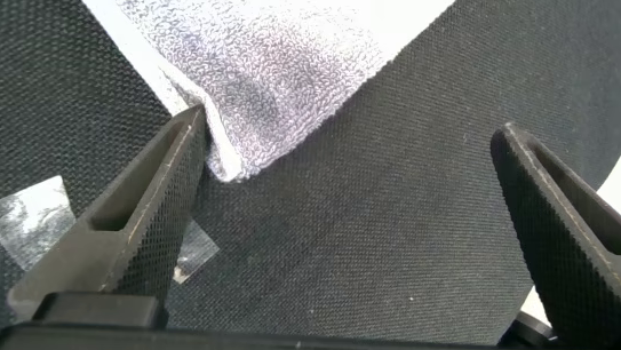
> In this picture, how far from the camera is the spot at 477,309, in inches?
7.8 inches
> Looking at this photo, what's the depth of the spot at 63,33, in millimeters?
100 millimeters
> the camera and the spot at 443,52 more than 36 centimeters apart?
no
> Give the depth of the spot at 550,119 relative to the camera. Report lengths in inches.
8.5 inches
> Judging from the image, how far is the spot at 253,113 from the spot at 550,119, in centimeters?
18.7 centimeters
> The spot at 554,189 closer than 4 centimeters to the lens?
no
